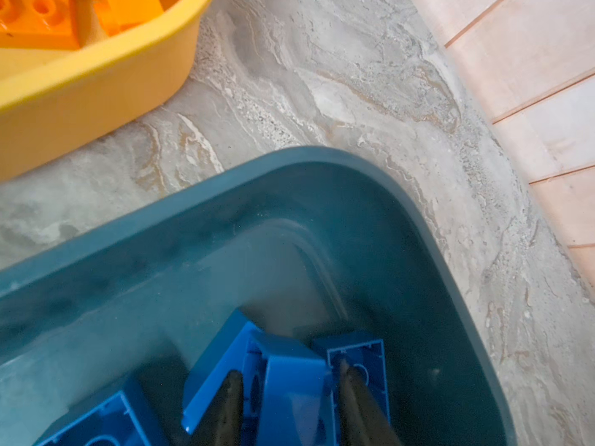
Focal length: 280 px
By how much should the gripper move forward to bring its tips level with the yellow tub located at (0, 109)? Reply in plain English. I'd say 1.6 centimetres.
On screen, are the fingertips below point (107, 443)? No.
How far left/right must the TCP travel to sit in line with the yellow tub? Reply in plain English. I'd say 7.1 centimetres to the left.
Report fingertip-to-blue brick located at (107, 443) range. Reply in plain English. 7.3 centimetres in a straight line.
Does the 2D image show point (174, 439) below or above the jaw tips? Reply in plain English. In the 2D image, point (174, 439) is below the jaw tips.
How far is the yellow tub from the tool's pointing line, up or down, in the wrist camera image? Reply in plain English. Approximately 8.0 centimetres up.
